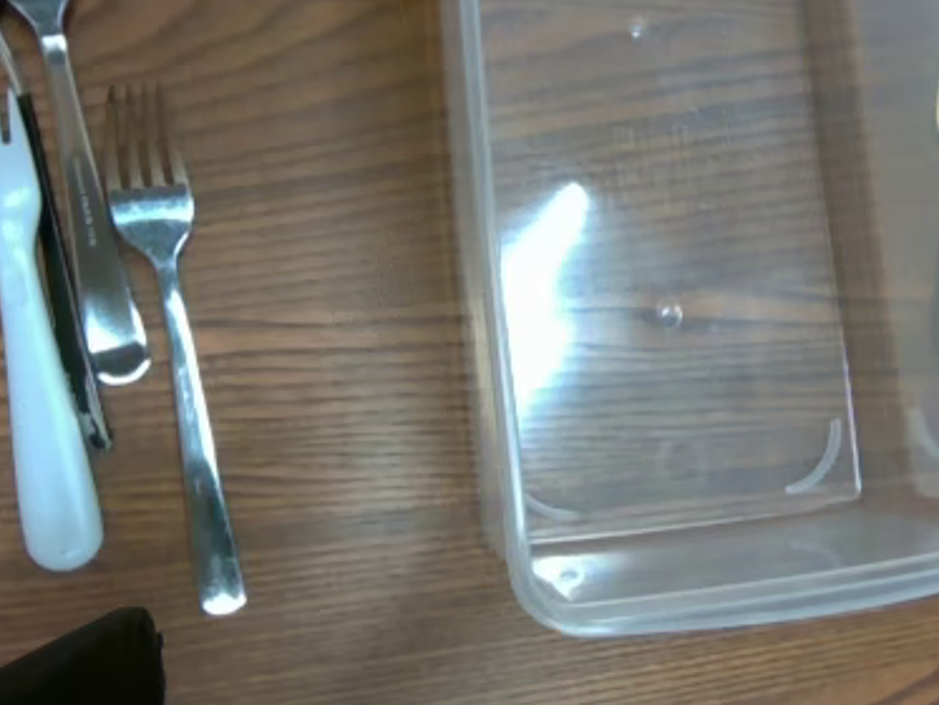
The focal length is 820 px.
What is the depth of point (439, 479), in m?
0.295
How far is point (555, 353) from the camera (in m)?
0.313
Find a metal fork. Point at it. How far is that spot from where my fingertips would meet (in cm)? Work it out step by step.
Where the fingertips would meet: pixel (555, 650), depth: about 9.5 cm
Metal fork: pixel (144, 169), depth: about 27.7 cm
Ahead = object depth - fingertip depth = 27.7 - 9.5 = 18.2 cm
Right of the fingertips: about -14.2 cm
Down from the fingertips: about -9.9 cm
Total distance = sqrt(ahead^2 + right^2 + down^2) = sqrt(18.2^2 + (-14.2)^2 + (-9.9)^2) = 25.1 cm
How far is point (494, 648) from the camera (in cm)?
29.3
